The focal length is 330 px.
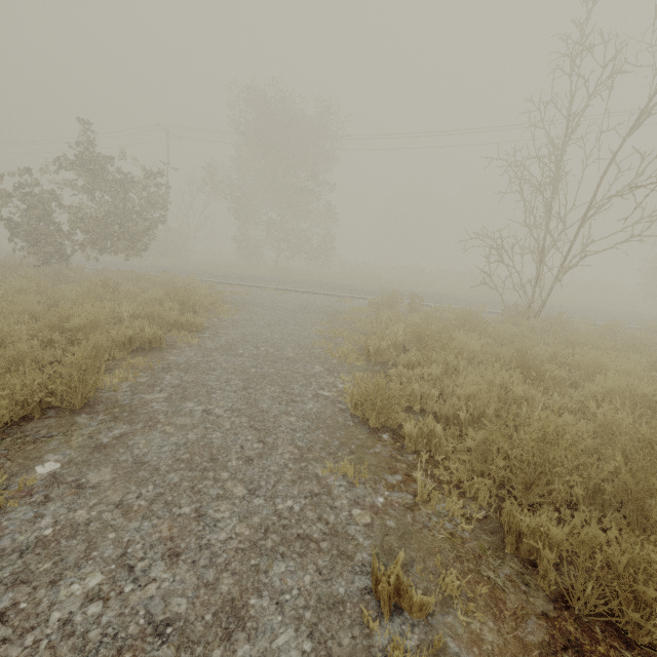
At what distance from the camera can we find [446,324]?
6.43m

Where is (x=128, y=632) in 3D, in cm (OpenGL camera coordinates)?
(-94, -144, -155)

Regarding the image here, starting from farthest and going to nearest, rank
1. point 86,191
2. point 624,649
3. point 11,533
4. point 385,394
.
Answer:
point 86,191
point 385,394
point 11,533
point 624,649

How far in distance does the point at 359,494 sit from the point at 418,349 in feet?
13.0

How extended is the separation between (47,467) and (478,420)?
4.08m

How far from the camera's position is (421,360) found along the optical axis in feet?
16.8

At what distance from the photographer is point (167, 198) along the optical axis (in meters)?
15.8

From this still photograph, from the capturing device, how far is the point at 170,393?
4.11 metres

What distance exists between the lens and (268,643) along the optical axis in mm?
1559

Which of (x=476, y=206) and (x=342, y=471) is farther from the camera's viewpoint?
(x=476, y=206)

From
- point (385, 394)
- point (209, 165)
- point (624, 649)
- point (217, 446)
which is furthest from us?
point (209, 165)

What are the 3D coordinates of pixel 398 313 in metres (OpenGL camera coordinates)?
(1.76, 0.37, -8.22)

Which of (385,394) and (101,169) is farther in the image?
(101,169)

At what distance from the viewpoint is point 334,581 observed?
6.17 feet

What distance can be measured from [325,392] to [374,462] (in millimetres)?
1598

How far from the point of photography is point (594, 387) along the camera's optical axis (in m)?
4.04

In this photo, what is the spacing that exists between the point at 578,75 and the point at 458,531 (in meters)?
11.5

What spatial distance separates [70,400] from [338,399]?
117 inches

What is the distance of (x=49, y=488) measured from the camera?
2.41 metres

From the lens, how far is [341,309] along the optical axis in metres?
11.0

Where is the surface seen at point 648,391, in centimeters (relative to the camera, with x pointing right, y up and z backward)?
(370, -73, -380)

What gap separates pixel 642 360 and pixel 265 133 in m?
25.5

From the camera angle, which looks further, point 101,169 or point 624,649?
point 101,169
